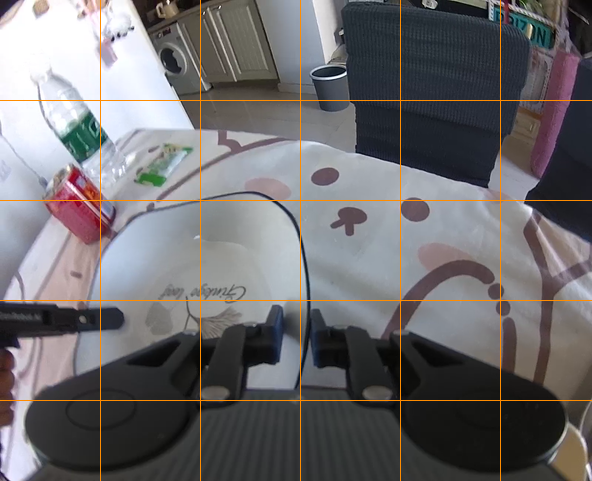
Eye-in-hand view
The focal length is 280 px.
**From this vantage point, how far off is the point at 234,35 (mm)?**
1540 mm

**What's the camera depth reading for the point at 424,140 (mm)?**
547 mm

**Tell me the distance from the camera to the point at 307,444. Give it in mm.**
43 mm

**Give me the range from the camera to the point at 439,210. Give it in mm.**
191 mm

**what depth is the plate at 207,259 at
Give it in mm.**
167 mm

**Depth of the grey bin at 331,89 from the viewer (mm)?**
1435 mm

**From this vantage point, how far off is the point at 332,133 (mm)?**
1458 mm

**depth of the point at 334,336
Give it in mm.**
99 mm

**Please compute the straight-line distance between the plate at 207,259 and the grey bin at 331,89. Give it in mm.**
1623 mm

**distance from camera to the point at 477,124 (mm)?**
447 mm

